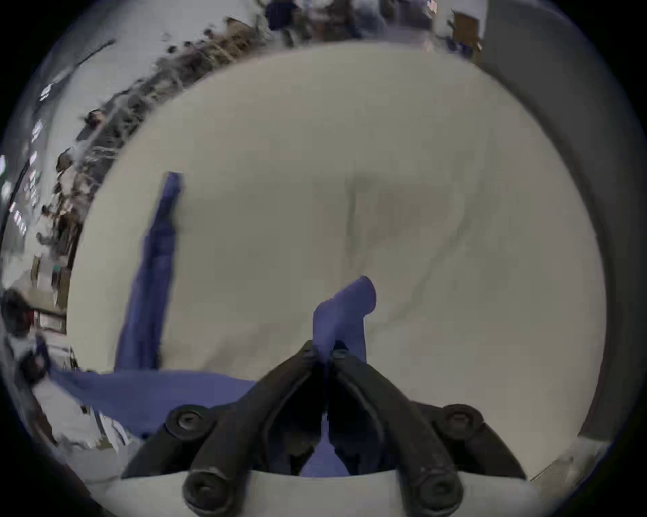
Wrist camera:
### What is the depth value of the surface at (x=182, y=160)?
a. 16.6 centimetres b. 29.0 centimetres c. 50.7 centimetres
b.

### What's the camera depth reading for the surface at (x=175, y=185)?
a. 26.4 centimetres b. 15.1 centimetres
a.

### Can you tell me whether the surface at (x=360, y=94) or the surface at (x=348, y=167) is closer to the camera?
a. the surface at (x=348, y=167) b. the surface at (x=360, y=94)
a.

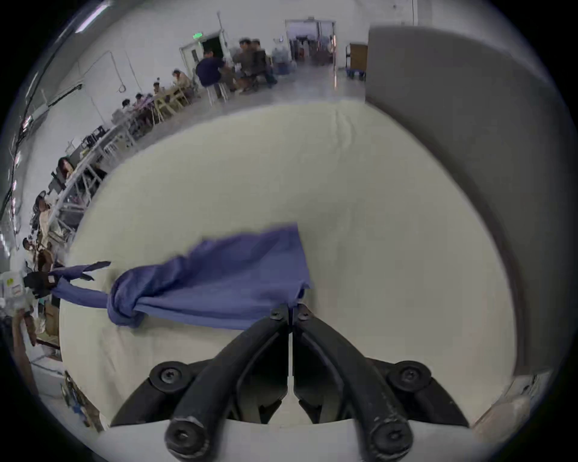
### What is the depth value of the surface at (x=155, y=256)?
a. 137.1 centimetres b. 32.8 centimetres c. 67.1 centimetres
b.

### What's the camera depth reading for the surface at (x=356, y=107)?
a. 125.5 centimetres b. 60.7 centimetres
b.

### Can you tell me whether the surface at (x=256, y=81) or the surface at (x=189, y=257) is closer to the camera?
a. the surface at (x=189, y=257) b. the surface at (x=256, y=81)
a.

